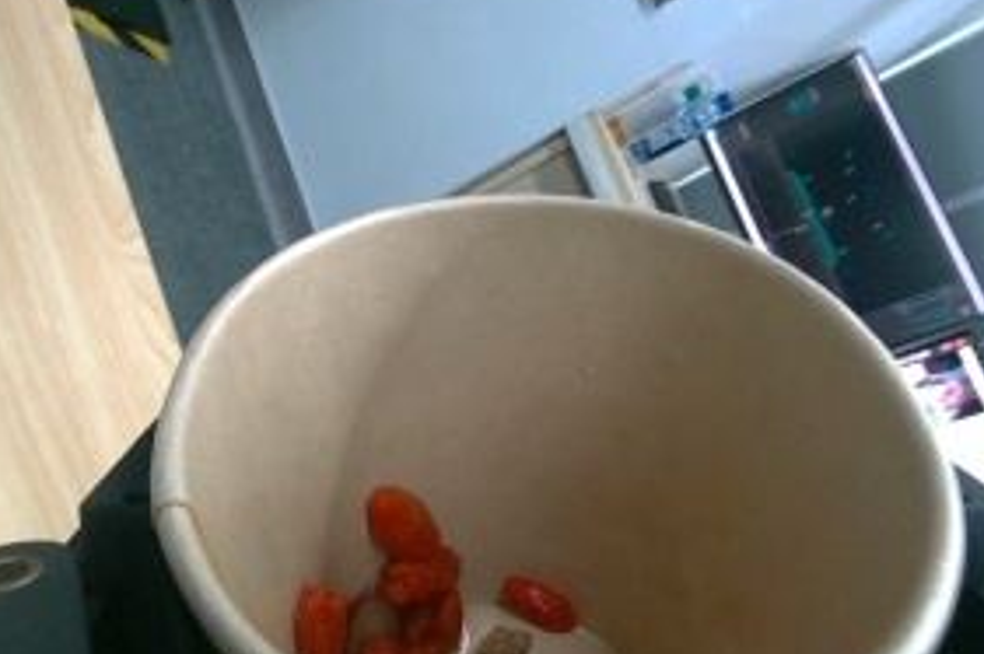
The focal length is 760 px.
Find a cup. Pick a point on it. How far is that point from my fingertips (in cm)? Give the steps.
Where the fingertips would meet: at (502, 411), depth ~ 11.2 cm
Cup: at (684, 382), depth ~ 10.9 cm
Ahead = object depth - fingertip depth = 10.9 - 11.2 = -0.3 cm
Right of the fingertips ~ 2.6 cm
Down from the fingertips ~ -0.4 cm
Total distance = sqrt(ahead**2 + right**2 + down**2) = sqrt((-0.3)**2 + 2.6**2 + (-0.4)**2) = 2.6 cm
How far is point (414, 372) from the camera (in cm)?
12.1
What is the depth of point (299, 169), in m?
1.716
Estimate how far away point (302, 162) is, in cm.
171.1
